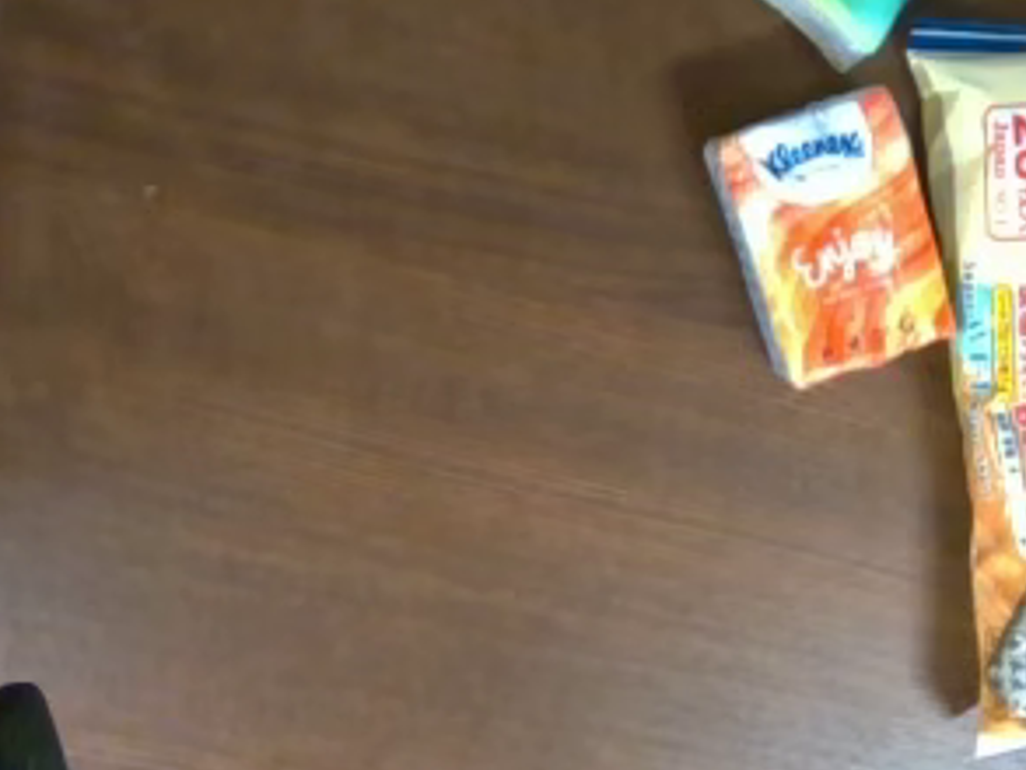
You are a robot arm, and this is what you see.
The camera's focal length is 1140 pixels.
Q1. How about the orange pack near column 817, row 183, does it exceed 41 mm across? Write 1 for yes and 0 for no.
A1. 1

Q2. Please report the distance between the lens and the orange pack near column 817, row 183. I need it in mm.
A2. Approximately 311 mm.

